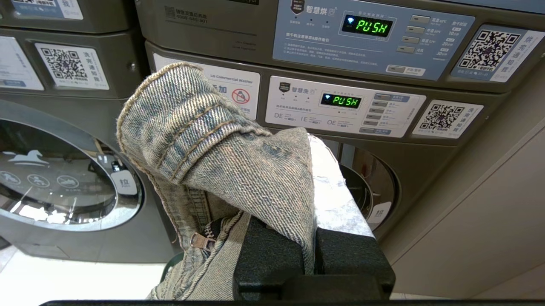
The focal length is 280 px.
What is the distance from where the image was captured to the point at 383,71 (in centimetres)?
45.8

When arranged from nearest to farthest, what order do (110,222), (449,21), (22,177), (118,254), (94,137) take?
(449,21), (94,137), (22,177), (110,222), (118,254)

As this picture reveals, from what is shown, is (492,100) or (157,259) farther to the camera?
(157,259)

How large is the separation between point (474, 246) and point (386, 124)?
25.10 inches

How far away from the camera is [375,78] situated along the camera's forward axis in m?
0.469

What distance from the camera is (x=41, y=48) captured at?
1.600ft

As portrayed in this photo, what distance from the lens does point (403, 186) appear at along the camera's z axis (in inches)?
28.16

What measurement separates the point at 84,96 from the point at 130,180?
28.3 centimetres

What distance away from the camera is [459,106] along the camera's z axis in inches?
20.42

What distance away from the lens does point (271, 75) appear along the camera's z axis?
479mm

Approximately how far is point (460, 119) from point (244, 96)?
42.3 centimetres

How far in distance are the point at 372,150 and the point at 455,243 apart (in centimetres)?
54.2

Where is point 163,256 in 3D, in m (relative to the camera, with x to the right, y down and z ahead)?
(-0.443, 0.422, 1.141)

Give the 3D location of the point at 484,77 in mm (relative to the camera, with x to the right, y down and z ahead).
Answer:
(365, -130, 476)

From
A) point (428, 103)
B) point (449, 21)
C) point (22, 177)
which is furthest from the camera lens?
point (22, 177)

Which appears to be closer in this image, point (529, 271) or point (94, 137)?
point (94, 137)

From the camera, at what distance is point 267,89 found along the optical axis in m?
0.501

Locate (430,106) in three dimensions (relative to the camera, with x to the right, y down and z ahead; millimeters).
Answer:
(294, -86, 518)

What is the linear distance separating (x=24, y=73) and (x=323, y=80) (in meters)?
0.550

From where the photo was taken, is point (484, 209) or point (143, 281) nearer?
point (484, 209)

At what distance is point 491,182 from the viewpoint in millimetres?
658

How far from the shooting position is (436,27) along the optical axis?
0.405 meters

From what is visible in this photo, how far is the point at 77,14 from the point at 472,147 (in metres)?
0.847
